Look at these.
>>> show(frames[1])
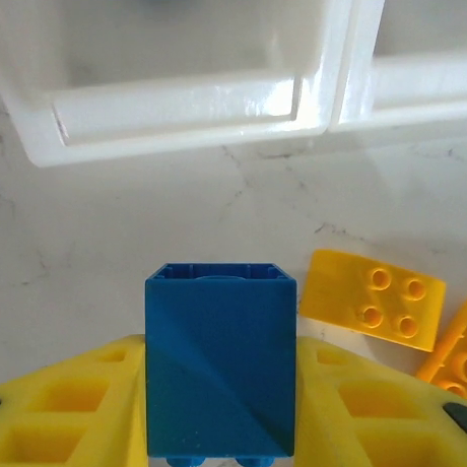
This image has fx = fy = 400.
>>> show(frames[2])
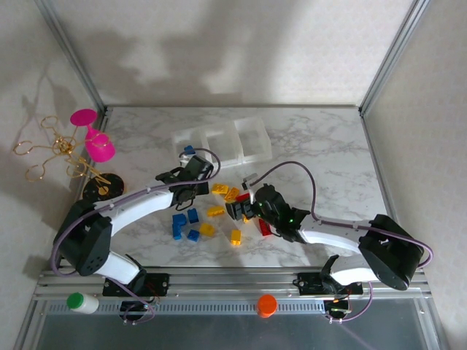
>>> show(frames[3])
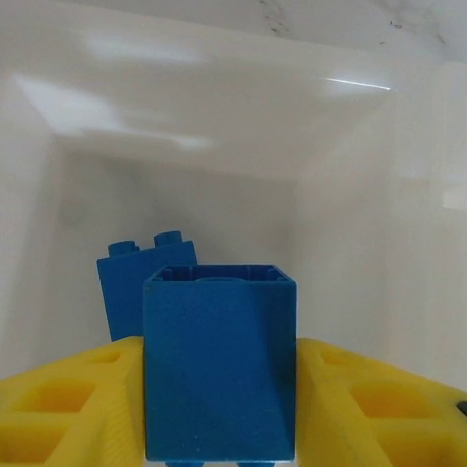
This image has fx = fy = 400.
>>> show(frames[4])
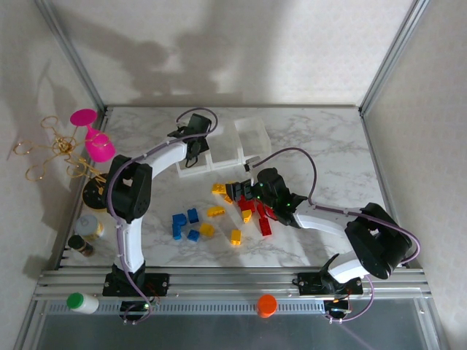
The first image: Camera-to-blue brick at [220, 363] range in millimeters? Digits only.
82
